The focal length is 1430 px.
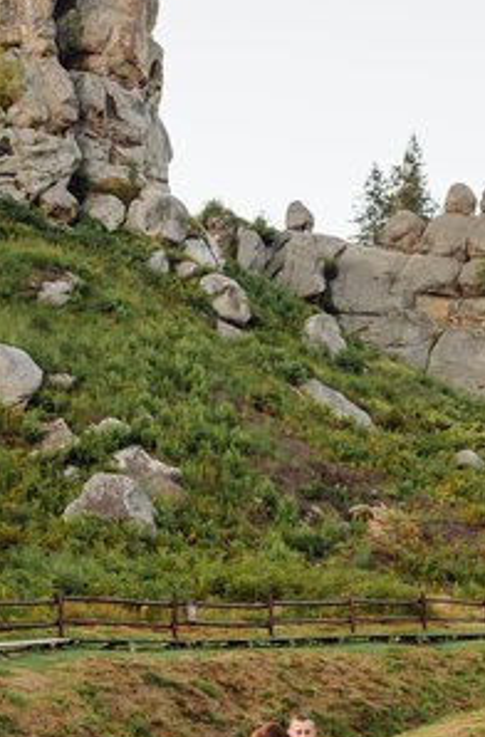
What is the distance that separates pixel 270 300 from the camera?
7672 centimetres

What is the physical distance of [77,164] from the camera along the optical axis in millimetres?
73982

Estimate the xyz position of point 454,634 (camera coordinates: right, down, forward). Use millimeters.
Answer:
(6085, 7633, 40584)

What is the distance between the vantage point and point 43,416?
53.6m

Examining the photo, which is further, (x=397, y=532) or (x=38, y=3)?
(x=38, y=3)

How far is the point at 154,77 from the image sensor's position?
82.1 metres

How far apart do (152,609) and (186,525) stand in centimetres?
1071

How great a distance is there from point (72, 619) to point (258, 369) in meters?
29.9

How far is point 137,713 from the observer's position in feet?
96.0

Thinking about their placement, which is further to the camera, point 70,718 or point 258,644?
point 258,644

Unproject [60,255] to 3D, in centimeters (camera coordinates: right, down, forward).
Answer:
(-821, -503, 6622)

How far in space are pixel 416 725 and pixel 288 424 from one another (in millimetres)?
28949

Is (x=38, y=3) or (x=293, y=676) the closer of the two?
(x=293, y=676)

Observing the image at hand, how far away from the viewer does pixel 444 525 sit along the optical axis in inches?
2188

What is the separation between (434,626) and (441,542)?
35.1 ft

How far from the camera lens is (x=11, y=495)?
47965 mm

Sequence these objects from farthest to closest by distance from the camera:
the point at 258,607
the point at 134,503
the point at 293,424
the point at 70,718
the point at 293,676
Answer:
1. the point at 293,424
2. the point at 134,503
3. the point at 258,607
4. the point at 293,676
5. the point at 70,718

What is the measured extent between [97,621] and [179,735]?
7244 millimetres

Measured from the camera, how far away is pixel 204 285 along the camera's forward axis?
71.1 m

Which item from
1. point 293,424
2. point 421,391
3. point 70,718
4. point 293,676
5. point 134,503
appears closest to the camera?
point 70,718

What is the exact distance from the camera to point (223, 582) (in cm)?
4433

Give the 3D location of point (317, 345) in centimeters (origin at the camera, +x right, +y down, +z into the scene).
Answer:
(387, -118, 7379)

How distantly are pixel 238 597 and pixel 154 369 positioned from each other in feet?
59.2
